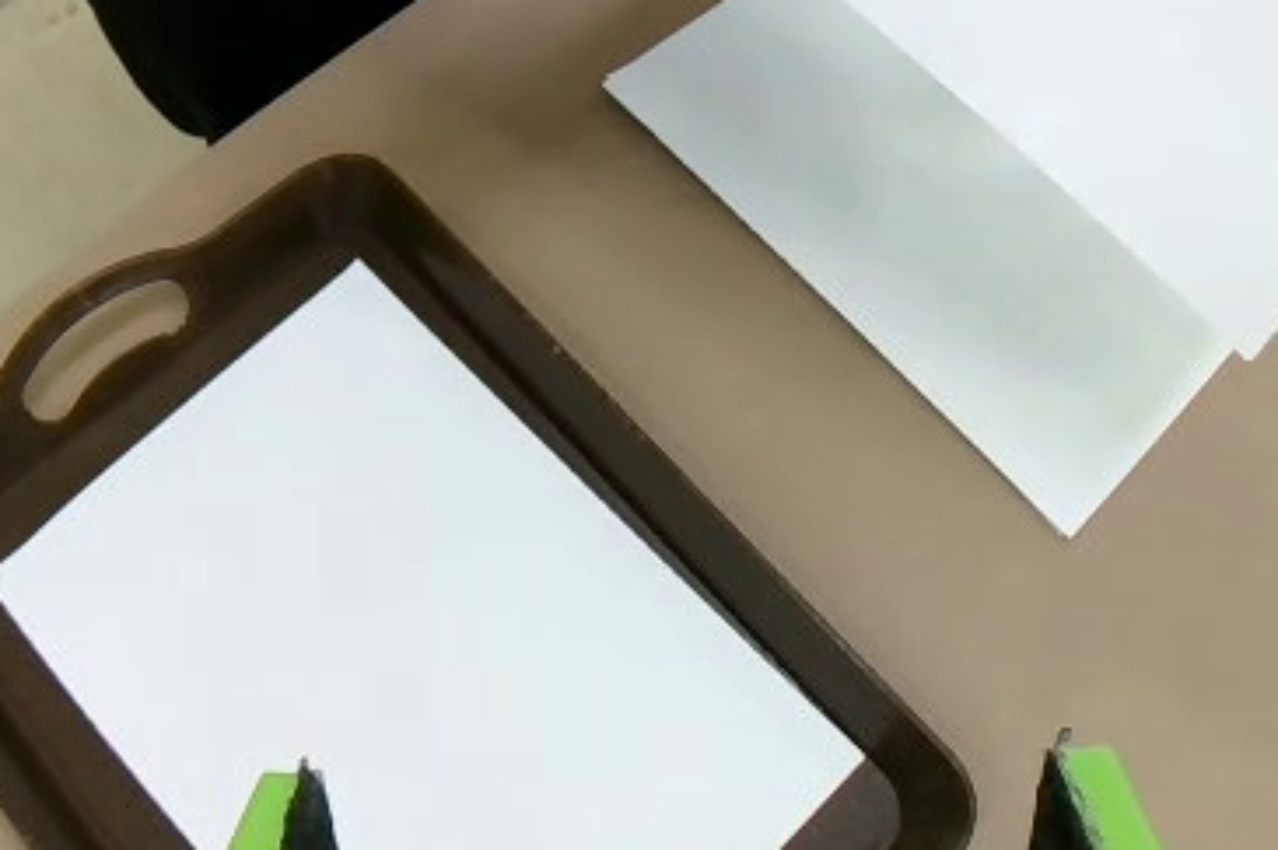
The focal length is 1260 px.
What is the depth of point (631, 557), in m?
0.498
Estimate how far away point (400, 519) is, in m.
0.498
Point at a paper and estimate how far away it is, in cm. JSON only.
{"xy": [341, 564], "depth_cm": 48.9}
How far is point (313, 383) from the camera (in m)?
0.516
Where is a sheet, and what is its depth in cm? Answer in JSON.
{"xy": [929, 232], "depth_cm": 56.9}
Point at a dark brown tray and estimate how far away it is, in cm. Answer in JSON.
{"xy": [891, 827], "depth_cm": 46.5}
